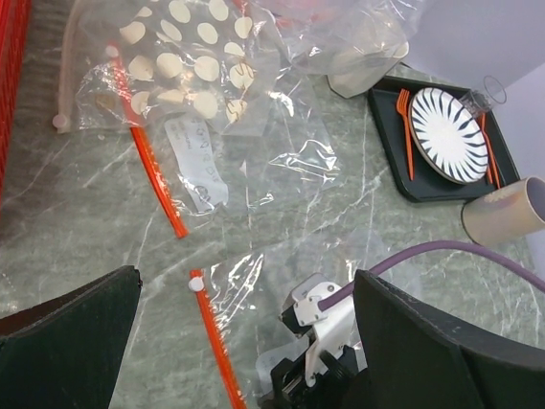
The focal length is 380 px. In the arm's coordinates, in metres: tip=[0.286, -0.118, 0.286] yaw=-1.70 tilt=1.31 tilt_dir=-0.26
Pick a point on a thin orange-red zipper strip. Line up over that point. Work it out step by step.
Thin orange-red zipper strip: at (235, 395)
Spot straight below the gripper: (136, 344)
Error right in the picture ≈ 0.109 m
Error up in the picture ≈ -0.046 m
Picture right, in the arm's axes = (cos(yaw), sin(yaw)) = (cos(-1.70), sin(-1.70)) = (-0.129, -0.992)
Picture up, in the arm's axes = (-sin(yaw), cos(yaw)) = (0.992, -0.129)
Move = error right × picture right + error up × picture up = 0.109 × (-0.129, -0.992) + (-0.046) × (0.992, -0.129) = (-0.060, -0.102) m
New position = tip + move = (0.286, -0.118) + (-0.060, -0.102) = (0.226, -0.220) m
Length of the move = √((-0.060)² + (-0.102)²) = 0.118 m
Lined up before moving (within 0.02 m)? 0.118 ≥ 0.02, so no
